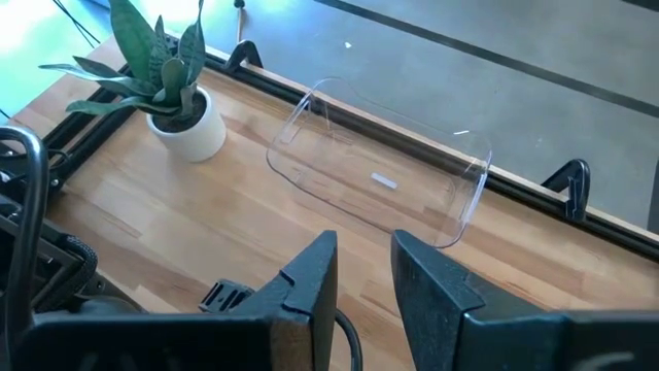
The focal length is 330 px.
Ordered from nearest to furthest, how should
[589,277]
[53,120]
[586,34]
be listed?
[589,277] < [53,120] < [586,34]

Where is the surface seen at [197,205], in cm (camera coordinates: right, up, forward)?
(-21.1, -2.8, 50.8)

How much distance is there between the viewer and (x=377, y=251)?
469mm

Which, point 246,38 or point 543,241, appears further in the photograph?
point 246,38

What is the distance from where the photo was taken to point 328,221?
1.612ft

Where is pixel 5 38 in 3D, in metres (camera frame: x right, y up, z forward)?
(-1.845, 0.827, 1.859)

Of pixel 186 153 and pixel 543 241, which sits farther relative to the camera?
pixel 186 153

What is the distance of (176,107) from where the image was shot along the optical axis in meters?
0.438

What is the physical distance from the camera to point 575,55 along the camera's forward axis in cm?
172.1

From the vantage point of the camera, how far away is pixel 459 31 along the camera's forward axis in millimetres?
1836

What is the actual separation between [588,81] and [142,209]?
6.549ft

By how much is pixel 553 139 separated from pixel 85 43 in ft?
8.061

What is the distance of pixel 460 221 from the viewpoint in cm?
48.3

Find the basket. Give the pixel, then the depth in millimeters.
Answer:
(340, 180), 520 millimeters

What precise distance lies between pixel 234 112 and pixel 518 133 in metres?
1.384

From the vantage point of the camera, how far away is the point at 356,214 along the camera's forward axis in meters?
0.494

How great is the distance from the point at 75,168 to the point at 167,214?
18.9 cm

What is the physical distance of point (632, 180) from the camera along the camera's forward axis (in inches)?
55.07
